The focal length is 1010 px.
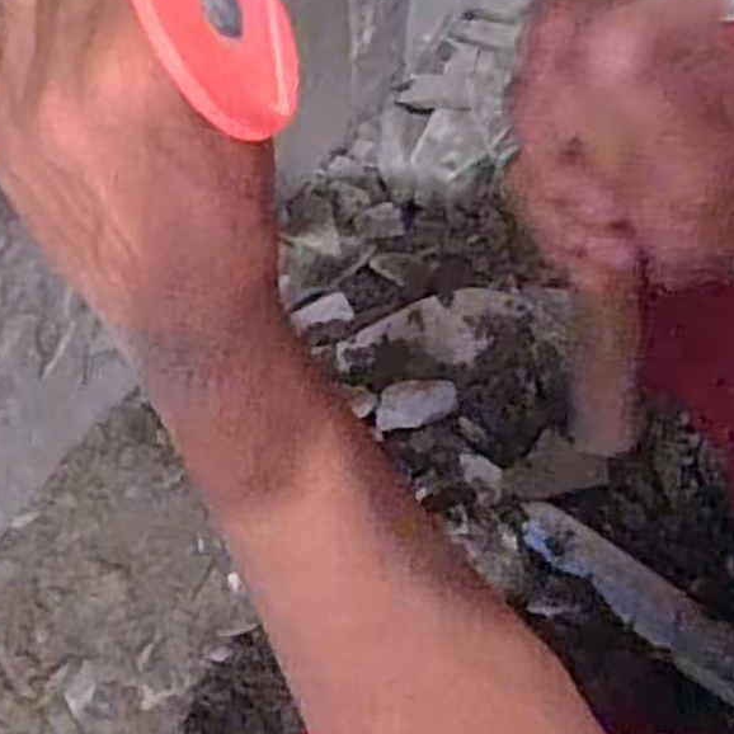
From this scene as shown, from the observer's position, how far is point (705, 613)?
724mm

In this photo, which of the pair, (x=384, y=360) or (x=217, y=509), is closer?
(x=217, y=509)

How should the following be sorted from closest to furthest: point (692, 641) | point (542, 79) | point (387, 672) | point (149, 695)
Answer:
point (387, 672) < point (542, 79) < point (149, 695) < point (692, 641)

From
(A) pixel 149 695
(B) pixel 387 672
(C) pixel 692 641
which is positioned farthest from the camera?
(C) pixel 692 641

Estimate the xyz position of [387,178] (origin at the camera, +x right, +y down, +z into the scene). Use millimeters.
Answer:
(17, -151, 822)

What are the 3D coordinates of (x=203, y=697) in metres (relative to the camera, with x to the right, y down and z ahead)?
(-0.107, 0.218, 0.654)

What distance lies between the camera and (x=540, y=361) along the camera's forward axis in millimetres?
777

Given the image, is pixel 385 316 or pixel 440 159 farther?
pixel 440 159

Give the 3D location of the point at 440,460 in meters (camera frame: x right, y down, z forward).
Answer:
(0.054, 0.069, 0.742)

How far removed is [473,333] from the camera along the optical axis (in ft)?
2.543

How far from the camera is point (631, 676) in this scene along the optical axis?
28.07 inches

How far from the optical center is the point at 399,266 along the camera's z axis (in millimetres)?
790

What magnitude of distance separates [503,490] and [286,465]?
0.451 m

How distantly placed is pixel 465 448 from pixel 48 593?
310 millimetres

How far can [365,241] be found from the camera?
795 millimetres

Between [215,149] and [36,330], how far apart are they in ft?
0.969

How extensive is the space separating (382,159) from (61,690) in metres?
0.469

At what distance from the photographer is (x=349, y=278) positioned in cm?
77.5

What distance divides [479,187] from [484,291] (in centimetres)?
10.1

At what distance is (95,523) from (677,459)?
42.4cm

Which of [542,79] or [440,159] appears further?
[440,159]

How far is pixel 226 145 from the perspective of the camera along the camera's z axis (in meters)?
0.301

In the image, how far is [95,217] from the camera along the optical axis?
0.307m
